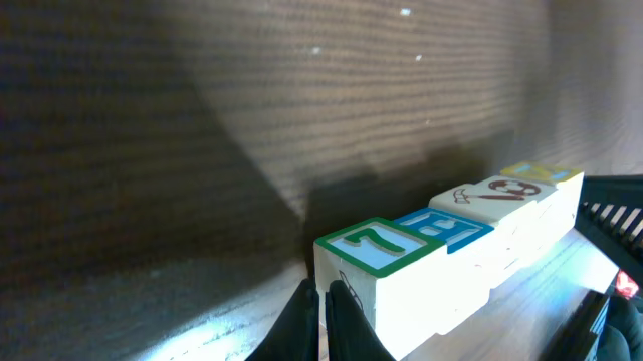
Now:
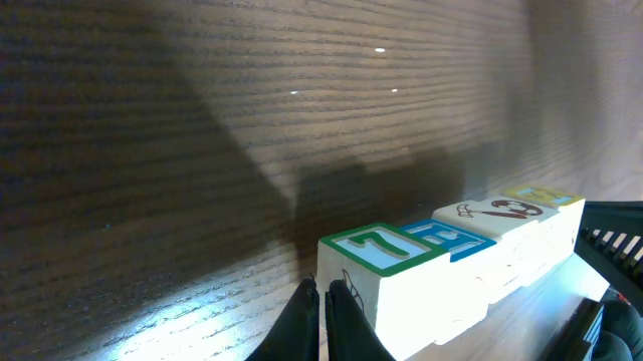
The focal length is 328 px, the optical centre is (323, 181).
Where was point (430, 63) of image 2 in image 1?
[449, 42]
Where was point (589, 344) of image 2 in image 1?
[595, 335]
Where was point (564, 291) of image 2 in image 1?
[571, 279]
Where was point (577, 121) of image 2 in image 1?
[593, 107]
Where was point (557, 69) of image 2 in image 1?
[576, 51]
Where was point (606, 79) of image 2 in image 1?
[624, 63]
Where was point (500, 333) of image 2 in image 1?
[509, 320]
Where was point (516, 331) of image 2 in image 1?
[524, 318]
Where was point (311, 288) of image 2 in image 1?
on the gripper
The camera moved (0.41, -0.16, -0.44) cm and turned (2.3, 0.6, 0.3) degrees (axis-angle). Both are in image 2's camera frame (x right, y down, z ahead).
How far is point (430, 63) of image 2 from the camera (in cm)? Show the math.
Same point in image 1: (449, 42)
Lens distortion: small
Corrected for the turn = (449, 42) rotated by (-2.3, -0.6, -0.3) degrees = (442, 57)
Disparity in x = 442 - 430 = 12 px
Pixels from centre = 442 - 323 = 119 px
Depth = (focal length × move right - pixels from centre × move ahead) / disparity = (328 × 0.41 - 119 × (-0.44)) / 12 = (134.48 - (-52.36)) / 12 = 186.84 / 12 = 15.6 cm
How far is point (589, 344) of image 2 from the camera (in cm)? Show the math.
Same point in image 1: (595, 335)
Lens distortion: small
Corrected for the turn = (595, 335) rotated by (-2.3, -0.6, -0.3) degrees = (595, 349)
Disparity in x = 595 - 589 = 6 px, too small to triangulate
Depth ≈ 40.3 cm
